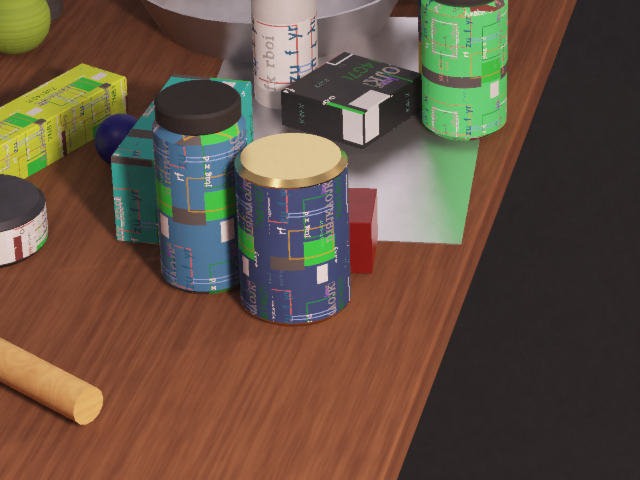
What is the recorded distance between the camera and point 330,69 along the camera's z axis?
6.462 ft

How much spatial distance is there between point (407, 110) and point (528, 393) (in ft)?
3.990

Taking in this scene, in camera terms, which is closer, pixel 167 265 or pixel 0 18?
pixel 167 265

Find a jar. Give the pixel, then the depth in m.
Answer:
[198,184], 1.690 m

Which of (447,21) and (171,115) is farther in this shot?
(447,21)

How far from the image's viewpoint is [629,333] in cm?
323.7

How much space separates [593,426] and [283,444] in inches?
59.89

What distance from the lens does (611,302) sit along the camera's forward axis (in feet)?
10.842

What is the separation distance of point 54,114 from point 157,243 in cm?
16.4

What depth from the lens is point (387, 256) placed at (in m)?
1.777

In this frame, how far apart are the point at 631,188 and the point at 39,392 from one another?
2067mm

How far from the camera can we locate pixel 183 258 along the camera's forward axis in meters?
1.721

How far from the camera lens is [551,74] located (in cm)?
390.1

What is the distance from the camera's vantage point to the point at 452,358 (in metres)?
3.196

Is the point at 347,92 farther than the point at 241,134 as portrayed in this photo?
Yes

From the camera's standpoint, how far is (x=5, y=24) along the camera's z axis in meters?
2.048

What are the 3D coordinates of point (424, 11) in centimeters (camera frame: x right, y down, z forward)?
(7.7, -16.8, 189.0)

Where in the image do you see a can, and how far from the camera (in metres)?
[293, 229], 1.658 metres

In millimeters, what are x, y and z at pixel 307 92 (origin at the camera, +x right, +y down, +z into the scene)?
(-9, -111, 1935)
